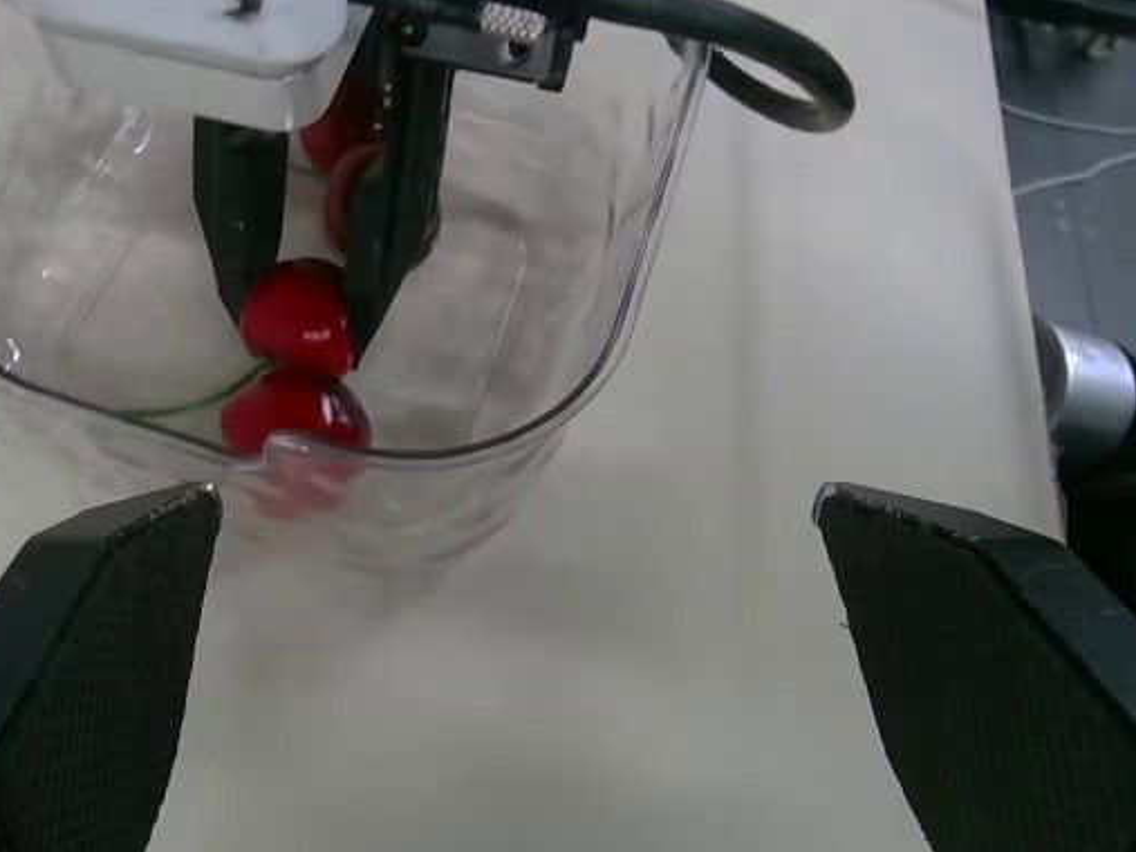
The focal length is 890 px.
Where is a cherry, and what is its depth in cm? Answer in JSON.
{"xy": [294, 312], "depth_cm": 20.8}
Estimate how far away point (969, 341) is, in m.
0.251
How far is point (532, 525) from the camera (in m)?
0.207
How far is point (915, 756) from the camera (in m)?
0.081
